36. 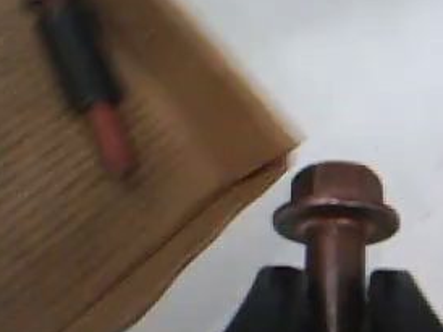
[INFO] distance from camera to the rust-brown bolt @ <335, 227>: 108 mm
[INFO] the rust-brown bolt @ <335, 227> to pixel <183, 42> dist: 156 mm
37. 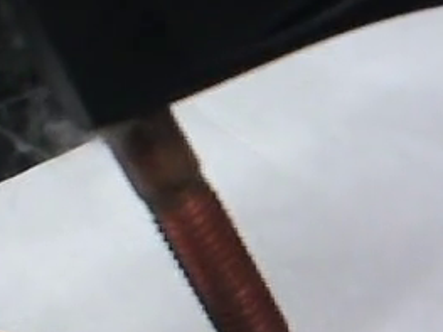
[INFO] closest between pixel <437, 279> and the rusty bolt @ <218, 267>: The rusty bolt @ <218, 267>
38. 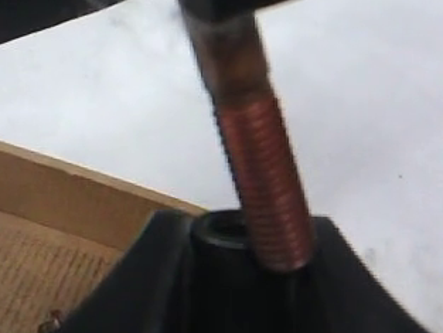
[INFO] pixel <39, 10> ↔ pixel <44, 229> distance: 173 mm
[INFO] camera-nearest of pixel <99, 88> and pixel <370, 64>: Pixel <99, 88>
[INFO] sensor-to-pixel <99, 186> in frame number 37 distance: 447 mm
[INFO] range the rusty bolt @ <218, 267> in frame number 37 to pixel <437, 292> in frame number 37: 335 mm
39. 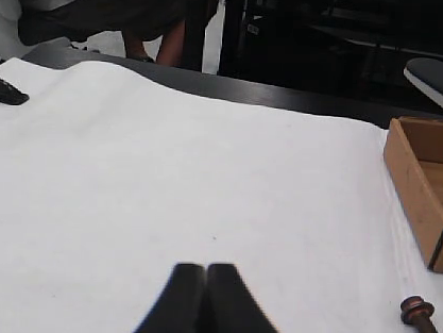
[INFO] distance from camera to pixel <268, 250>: 359 mm
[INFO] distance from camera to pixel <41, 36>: 1343 mm
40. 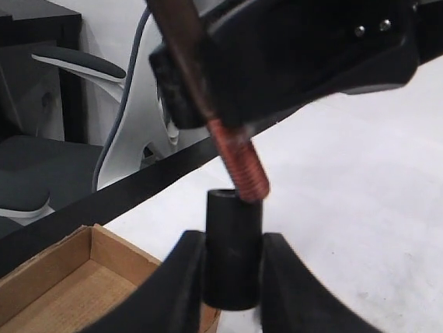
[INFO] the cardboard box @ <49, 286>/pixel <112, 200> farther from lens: Pixel <112, 200>
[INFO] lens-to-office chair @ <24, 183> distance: 585 mm
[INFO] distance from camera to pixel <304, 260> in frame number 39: 356 mm
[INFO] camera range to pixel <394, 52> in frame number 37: 594 mm
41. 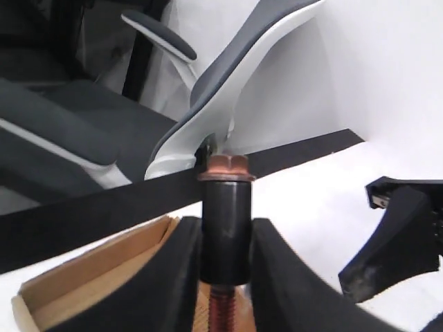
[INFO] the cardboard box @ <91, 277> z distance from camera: 302 mm
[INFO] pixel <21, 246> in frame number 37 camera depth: 406 mm
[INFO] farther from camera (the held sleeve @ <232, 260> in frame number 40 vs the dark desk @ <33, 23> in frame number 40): The dark desk
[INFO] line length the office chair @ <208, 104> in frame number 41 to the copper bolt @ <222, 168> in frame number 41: 454 mm
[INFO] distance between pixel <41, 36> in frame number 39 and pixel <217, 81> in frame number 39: 916 mm
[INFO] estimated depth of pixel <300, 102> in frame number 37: 533 mm
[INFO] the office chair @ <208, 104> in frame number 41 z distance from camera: 560 mm
